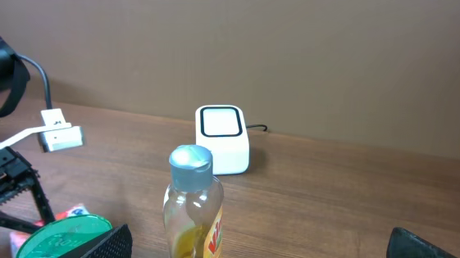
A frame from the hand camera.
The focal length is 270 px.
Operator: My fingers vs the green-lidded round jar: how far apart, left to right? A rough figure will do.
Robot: 16 centimeters left, roughly.
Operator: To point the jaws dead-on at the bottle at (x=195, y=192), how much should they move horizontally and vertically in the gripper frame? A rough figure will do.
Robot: It's 5 centimeters left and 4 centimeters down.
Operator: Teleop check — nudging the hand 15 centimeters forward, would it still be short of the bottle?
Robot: no
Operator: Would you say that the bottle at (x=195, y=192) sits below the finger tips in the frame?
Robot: No.
